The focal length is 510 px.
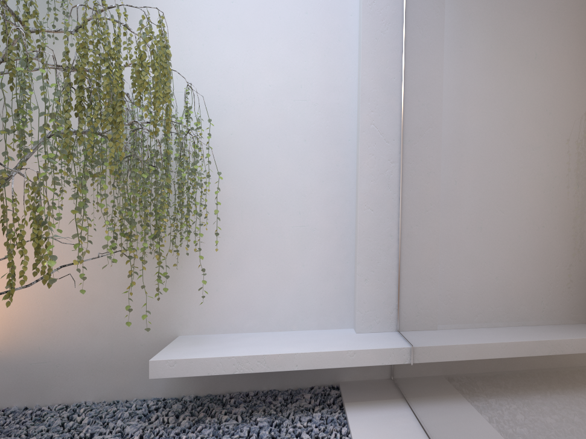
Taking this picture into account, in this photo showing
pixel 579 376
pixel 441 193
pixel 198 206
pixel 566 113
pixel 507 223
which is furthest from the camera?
pixel 198 206

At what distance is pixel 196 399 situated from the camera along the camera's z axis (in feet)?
11.9

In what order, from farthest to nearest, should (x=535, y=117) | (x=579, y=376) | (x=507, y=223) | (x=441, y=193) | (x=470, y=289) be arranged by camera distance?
(x=441, y=193), (x=470, y=289), (x=507, y=223), (x=535, y=117), (x=579, y=376)

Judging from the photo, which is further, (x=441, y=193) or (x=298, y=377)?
(x=298, y=377)

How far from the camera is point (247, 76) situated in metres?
3.73

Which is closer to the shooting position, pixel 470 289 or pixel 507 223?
pixel 507 223

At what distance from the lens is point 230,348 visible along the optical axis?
10.5 ft

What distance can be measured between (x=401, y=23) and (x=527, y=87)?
7.57 ft

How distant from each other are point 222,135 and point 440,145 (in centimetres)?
175

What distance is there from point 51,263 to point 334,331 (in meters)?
1.83

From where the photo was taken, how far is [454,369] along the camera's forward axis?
208cm

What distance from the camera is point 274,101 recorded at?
372 centimetres

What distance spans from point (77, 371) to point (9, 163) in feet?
4.49

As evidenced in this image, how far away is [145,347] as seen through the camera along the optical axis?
12.1ft

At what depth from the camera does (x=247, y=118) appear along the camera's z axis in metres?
3.72

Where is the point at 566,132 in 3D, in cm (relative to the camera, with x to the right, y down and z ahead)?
(67, -23, 118)

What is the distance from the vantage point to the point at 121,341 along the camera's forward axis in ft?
12.1

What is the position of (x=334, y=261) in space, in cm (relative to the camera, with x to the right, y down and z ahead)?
(29, 30, 368)

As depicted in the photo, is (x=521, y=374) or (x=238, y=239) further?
(x=238, y=239)

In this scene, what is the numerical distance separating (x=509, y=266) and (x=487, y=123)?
0.56 metres

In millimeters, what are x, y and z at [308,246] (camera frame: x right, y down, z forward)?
(112, 190, 3690)

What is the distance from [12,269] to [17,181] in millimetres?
1591

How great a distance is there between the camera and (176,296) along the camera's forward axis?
3.70m
